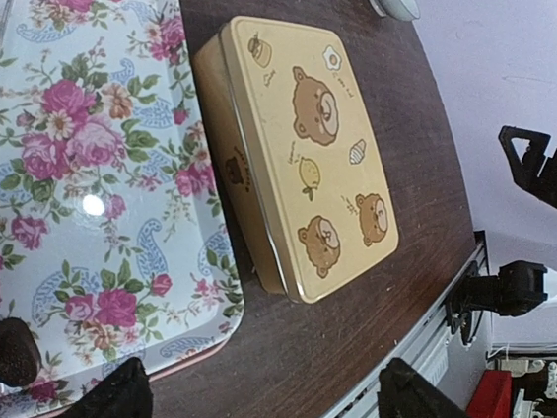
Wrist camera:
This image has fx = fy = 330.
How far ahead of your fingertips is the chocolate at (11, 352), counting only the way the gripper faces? Close to 1.4 cm.
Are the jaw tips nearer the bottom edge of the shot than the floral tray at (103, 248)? Yes.
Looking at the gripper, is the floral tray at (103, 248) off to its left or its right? From what I can see, left.
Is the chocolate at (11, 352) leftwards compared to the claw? yes
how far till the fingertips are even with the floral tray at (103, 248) Around 8.0 cm forward.
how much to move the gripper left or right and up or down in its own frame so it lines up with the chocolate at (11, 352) It's 12.2 cm left and 2.5 cm down in the gripper's frame.
